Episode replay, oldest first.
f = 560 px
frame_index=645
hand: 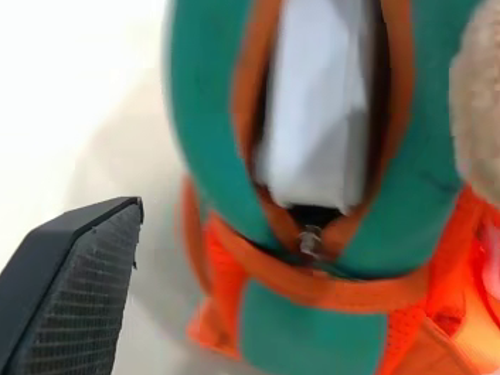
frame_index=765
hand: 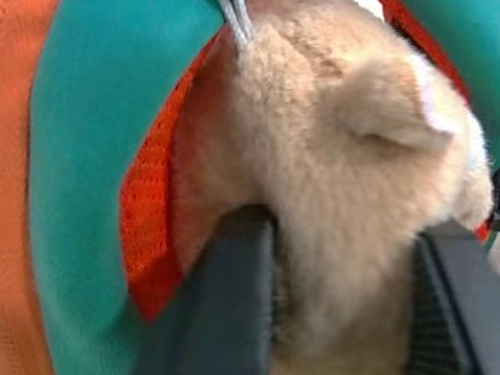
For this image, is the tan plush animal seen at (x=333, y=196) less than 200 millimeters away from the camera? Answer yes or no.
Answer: yes
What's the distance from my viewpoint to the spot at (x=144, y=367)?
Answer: about 64 millimeters
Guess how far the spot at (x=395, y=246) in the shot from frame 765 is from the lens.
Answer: about 77 millimeters
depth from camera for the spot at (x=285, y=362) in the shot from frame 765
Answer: about 87 millimeters
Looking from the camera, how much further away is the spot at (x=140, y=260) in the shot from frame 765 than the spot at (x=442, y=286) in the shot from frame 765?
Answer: about 27 millimeters
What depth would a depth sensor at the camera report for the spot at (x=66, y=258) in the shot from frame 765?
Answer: about 88 millimeters
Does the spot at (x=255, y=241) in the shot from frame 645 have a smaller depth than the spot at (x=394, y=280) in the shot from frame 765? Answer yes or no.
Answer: no
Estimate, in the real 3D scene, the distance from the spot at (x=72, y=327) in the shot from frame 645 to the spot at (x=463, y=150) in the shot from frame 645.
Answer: about 63 millimeters
